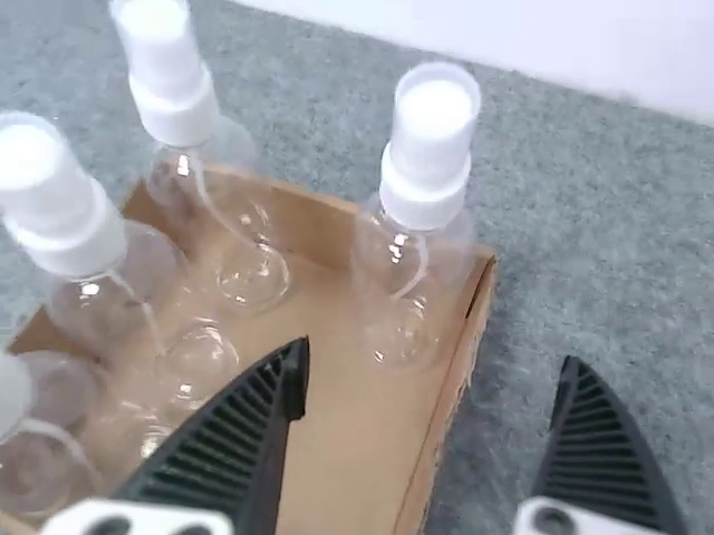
* **depth of pixel (511, 411):** 8.8 in
* **camera-nearest of pixel (325, 339) and pixel (280, 168):** Pixel (325, 339)
* **pixel (150, 495) distance to camera:** 3.1 in
* **distance from camera to pixel (172, 58):** 5.1 in
* **measured distance pixel (280, 168) to pixel (325, 339):** 4.5 in
* **pixel (241, 264) camera depth:** 9.9 in
* **depth at pixel (685, 251):** 10.5 in
* **pixel (685, 251) to pixel (241, 264) straight line:** 9.1 in
